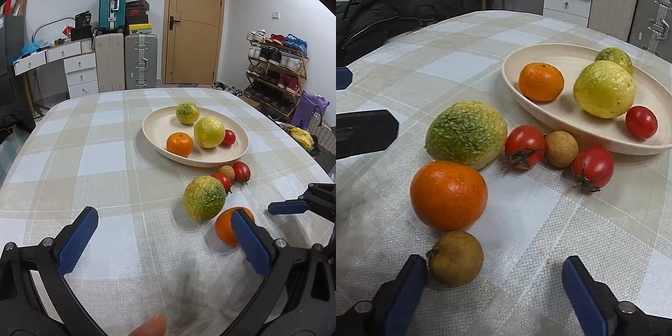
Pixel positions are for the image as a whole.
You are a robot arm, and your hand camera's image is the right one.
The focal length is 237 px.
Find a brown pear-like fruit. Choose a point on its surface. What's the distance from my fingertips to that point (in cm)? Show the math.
Where the fingertips would meet: pixel (495, 266), depth ≈ 12.9 cm
Brown pear-like fruit: pixel (455, 258), depth ≈ 10.7 cm
Forward = object depth - fingertip depth = 10.7 - 12.9 = -2.2 cm
Right of the fingertips ≈ -1.9 cm
Down from the fingertips ≈ -1.0 cm
Total distance = sqrt(forward^2 + right^2 + down^2) = sqrt((-2.2)^2 + (-1.9)^2 + (-1.0)^2) = 3.1 cm
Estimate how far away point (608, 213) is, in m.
0.15
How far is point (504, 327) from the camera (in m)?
0.11
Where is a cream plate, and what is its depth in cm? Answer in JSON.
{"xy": [671, 127], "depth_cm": 18.6}
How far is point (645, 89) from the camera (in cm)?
22.5
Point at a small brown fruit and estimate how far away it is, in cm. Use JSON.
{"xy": [561, 149], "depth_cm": 15.1}
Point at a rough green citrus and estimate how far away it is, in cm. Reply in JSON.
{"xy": [466, 135], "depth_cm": 13.3}
